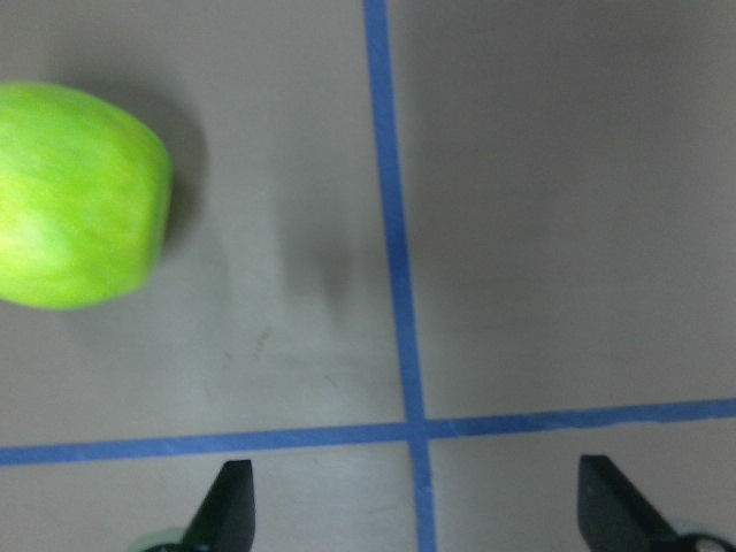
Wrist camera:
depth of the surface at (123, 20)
Looks like 23.0 cm.

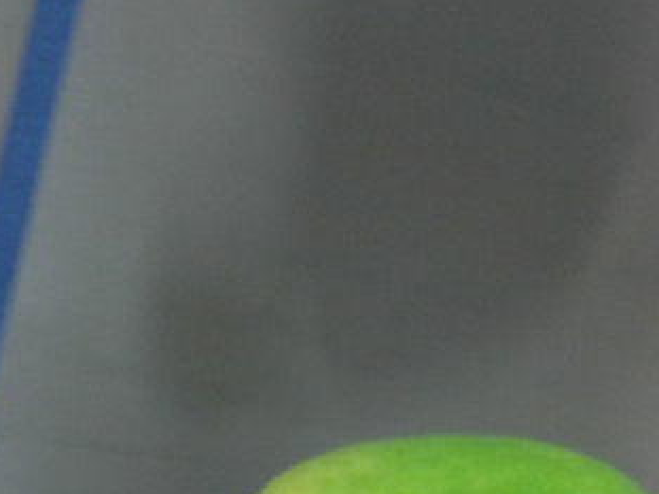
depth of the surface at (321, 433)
Looks like 27.7 cm.

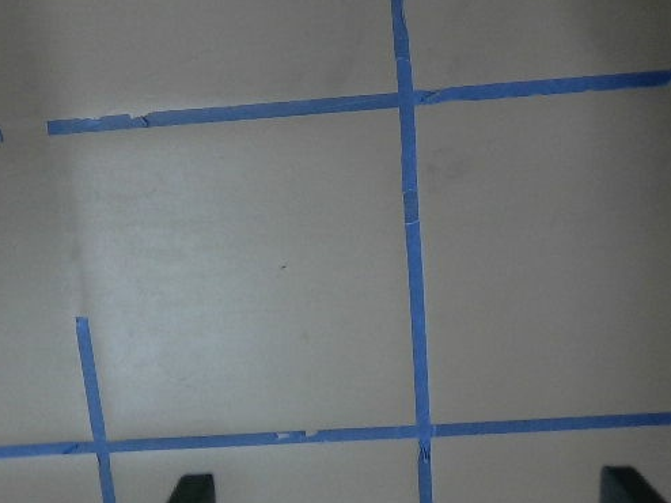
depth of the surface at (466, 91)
Looks like 42.0 cm.

